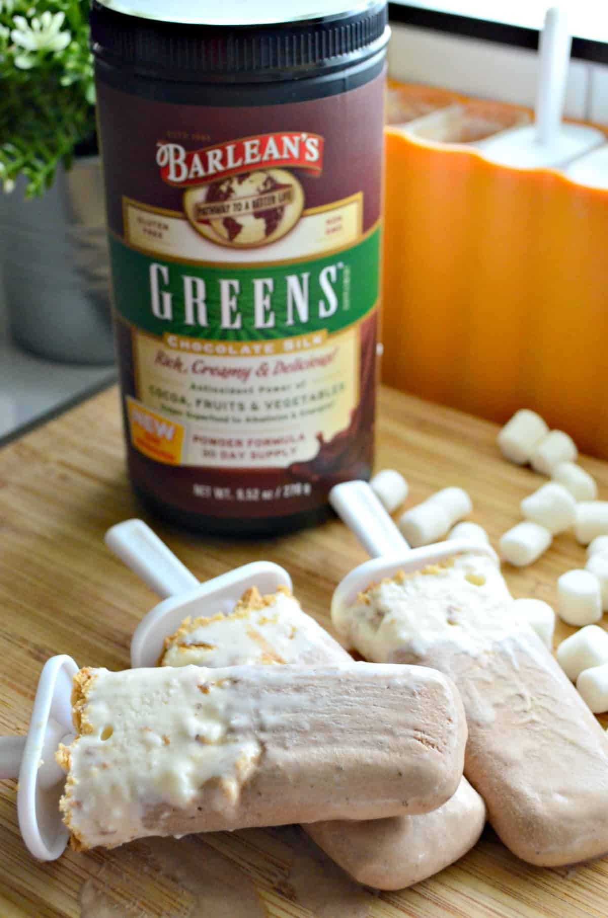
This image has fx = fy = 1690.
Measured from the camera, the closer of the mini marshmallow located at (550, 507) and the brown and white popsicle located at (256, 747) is the brown and white popsicle.
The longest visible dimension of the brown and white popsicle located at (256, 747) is 9 cm.
